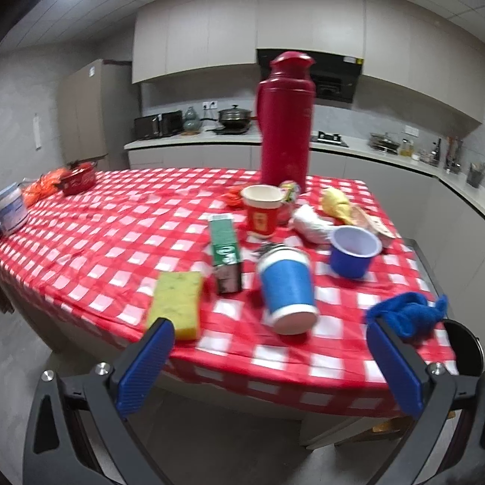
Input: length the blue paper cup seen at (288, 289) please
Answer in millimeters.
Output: Around 105 mm
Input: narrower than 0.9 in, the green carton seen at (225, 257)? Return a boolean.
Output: False
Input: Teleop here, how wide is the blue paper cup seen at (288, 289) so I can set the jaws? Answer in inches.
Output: Around 2.3 in
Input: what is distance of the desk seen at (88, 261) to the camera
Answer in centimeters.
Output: Around 32.6 cm
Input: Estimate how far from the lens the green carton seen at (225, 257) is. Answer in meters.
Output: Around 0.277 m
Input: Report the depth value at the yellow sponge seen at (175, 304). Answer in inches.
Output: Around 9.8 in
